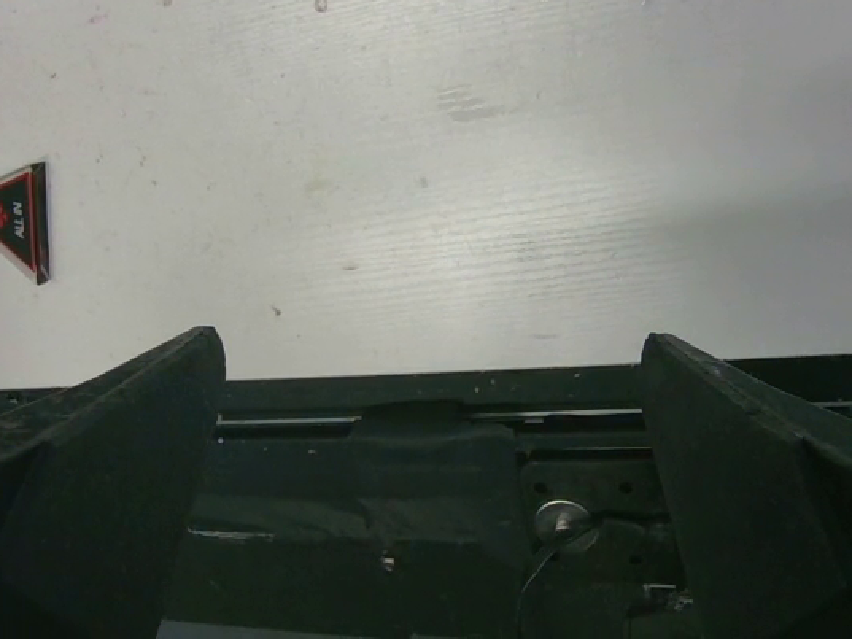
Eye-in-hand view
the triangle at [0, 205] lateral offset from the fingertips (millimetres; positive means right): -239
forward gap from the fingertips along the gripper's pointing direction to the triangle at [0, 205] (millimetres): 180
